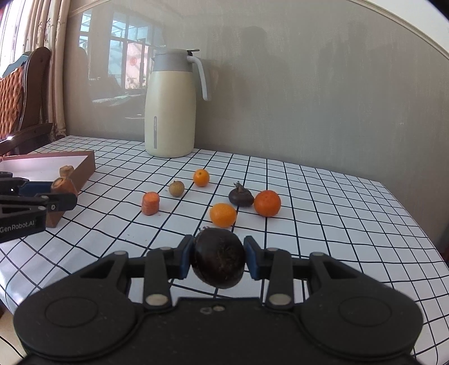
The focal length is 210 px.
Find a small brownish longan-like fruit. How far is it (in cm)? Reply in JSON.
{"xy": [176, 188], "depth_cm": 34.7}
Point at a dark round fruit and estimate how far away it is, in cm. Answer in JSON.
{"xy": [219, 258], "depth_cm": 11.5}
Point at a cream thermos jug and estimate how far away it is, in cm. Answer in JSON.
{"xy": [170, 112], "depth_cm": 45.9}
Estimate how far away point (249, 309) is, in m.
0.05
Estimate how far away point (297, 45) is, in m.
0.44
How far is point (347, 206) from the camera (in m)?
0.38
